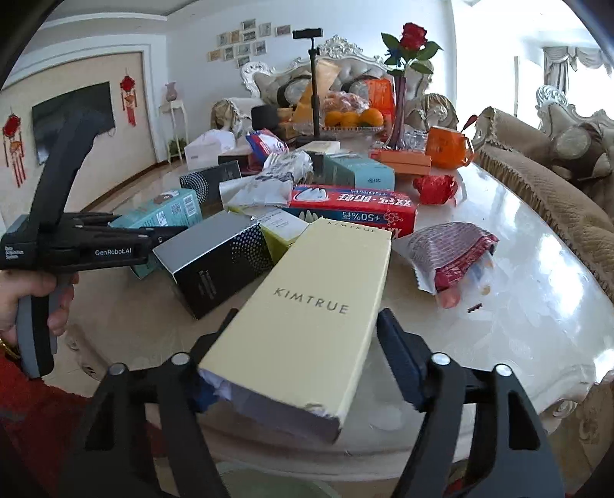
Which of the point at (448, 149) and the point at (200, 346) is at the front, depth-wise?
The point at (200, 346)
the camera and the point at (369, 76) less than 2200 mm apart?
Yep
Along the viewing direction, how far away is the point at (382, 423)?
About 82 mm
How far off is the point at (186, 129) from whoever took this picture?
About 2804 mm
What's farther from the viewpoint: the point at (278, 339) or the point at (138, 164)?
The point at (138, 164)
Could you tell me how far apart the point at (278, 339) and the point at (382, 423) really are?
About 66 mm
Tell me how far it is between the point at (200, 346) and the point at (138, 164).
About 3695 mm
